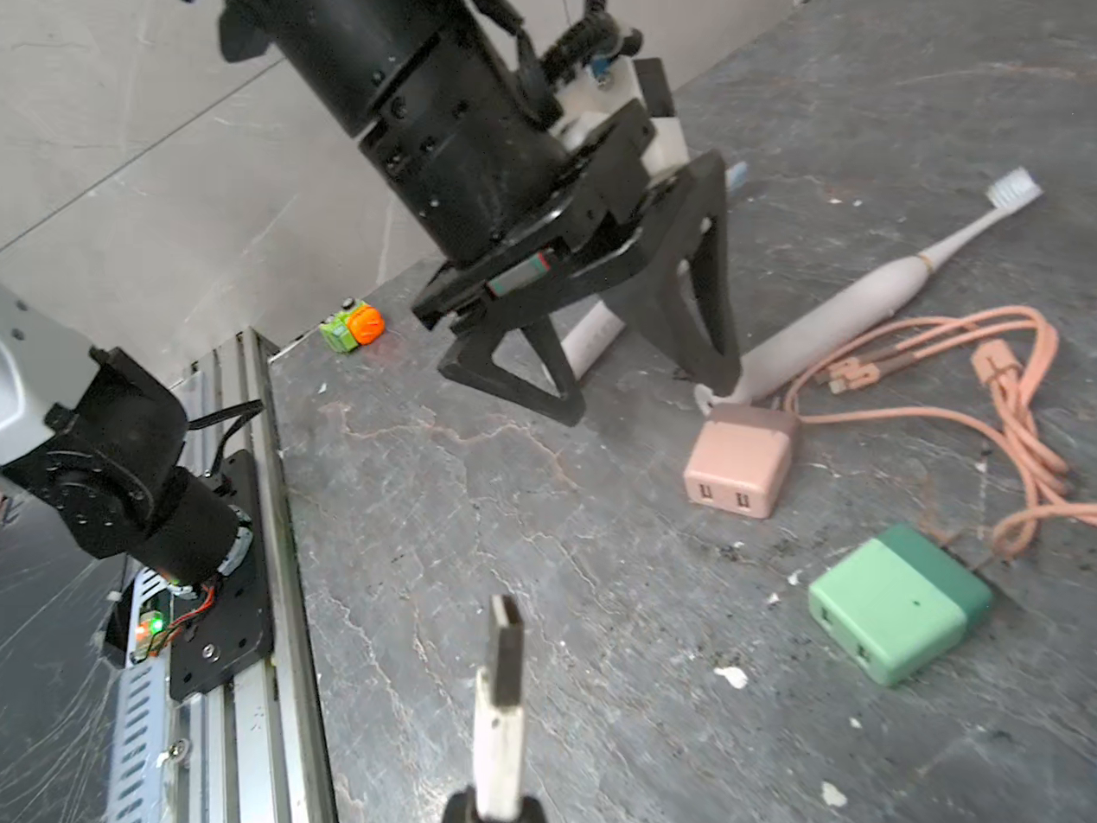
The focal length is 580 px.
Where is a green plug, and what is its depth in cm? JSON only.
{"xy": [902, 600], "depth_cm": 21.2}
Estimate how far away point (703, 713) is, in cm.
24.1
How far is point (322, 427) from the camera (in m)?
0.477
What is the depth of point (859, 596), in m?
0.219
